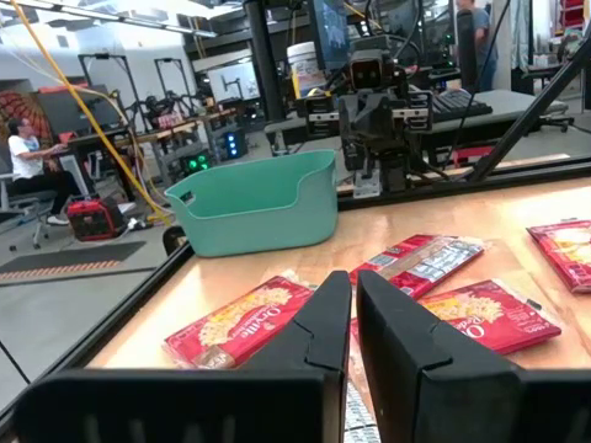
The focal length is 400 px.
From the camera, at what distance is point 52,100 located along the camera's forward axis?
4.386 metres

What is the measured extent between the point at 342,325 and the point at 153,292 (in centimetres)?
55.6

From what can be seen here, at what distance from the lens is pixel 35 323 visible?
2.549 metres

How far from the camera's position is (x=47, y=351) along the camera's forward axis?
217.6cm

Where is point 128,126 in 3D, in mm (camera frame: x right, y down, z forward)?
(-1723, -988, 4224)

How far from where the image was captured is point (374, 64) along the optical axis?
1.786ft

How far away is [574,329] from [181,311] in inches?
16.84

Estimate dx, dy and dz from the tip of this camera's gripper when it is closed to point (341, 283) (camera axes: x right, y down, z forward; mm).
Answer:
(-5, -5, -12)

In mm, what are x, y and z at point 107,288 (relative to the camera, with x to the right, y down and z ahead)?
(-1290, 463, 2805)

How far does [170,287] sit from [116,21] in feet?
18.319

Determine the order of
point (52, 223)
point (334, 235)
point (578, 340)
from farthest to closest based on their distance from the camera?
point (52, 223), point (334, 235), point (578, 340)

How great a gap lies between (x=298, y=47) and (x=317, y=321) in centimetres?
133.1

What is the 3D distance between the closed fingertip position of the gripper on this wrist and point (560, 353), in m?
0.290

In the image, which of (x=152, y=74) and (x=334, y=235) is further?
(x=152, y=74)

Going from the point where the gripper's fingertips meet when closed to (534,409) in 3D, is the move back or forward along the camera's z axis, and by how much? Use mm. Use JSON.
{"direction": "back", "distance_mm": 75}

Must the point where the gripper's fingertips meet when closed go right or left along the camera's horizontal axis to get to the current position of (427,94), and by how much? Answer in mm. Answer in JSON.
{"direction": "right", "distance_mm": 162}

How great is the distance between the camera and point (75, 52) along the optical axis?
5.162 metres

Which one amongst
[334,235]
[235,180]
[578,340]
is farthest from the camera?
[235,180]

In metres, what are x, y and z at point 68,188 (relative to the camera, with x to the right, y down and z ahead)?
(-2.422, -0.348, 4.376)

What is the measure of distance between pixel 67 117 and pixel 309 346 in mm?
5068

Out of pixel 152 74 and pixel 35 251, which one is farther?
pixel 152 74

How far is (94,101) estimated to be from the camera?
14.088ft

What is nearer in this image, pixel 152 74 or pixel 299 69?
pixel 299 69

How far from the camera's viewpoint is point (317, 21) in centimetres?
102.0

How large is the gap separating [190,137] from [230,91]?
838 mm

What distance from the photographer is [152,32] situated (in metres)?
5.455

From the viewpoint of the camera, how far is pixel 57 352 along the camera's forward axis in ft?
7.013
